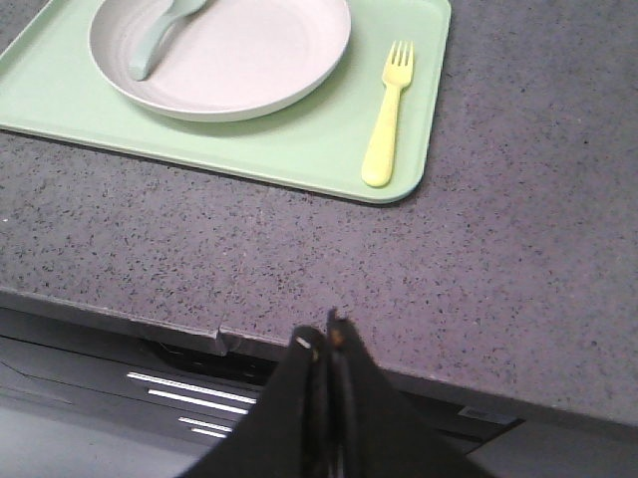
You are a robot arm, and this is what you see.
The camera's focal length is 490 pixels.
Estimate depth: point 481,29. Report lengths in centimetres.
It's about 47.0 centimetres away.
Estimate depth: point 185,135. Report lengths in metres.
Close to 0.396 metres.
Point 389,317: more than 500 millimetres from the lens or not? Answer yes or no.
no
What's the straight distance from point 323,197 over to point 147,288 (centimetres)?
That's roughly 13.9 centimetres.
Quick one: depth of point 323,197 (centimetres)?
Maybe 36.6 centimetres.
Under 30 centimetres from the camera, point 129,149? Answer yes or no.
no
